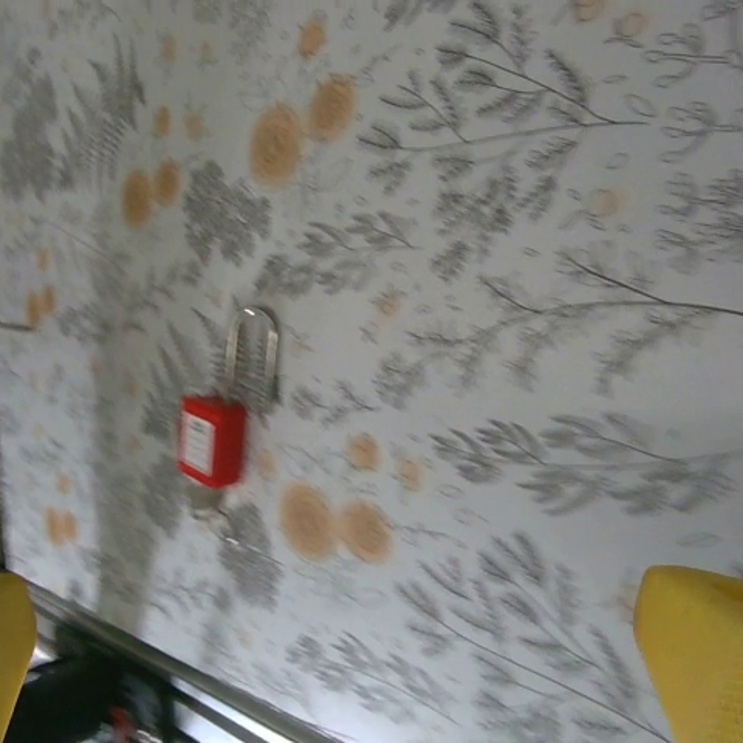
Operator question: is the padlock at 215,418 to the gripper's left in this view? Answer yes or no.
Yes
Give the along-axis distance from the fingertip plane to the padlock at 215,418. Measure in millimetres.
For the fingertips to be even with the padlock at 215,418, the arm must advance 219 mm.
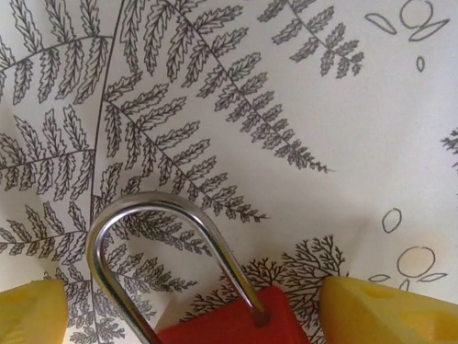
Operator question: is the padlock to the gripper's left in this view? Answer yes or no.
No
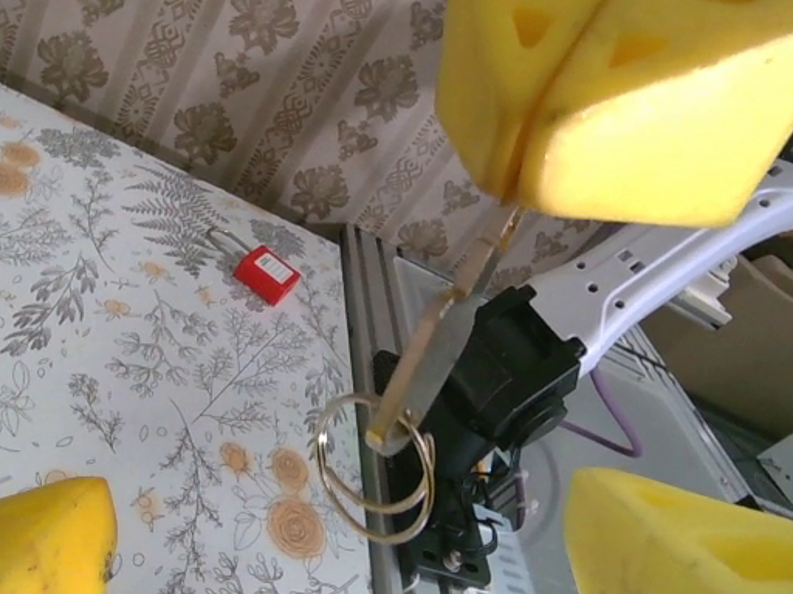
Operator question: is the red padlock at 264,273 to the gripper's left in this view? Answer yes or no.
Yes
